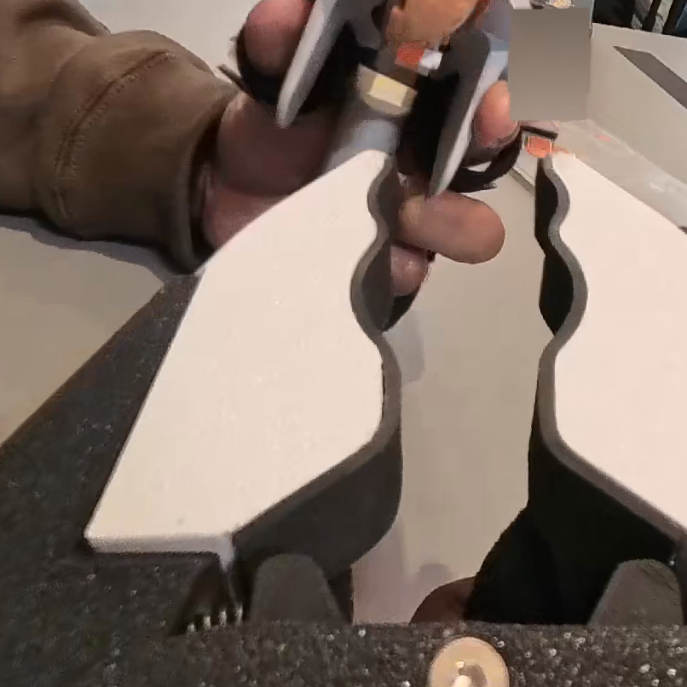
<question>How much is the distance from pixel 42,154 to pixel 413,439? [millimeters]</question>
<answer>191 mm</answer>
<question>Say the depth of pixel 12,463. [millimeters]</question>
<answer>80 mm</answer>
<question>I'm trying to tell which is farther from the camera, pixel 244,565 or pixel 413,439.</question>
<answer>pixel 413,439</answer>
<question>Depth check: is pixel 472,579 in front of pixel 42,154 from the camera's point of view?</question>
<answer>yep</answer>
<question>Okay, pixel 445,486 versus pixel 590,426: which one's closer to the camera?</question>
<answer>pixel 590,426</answer>
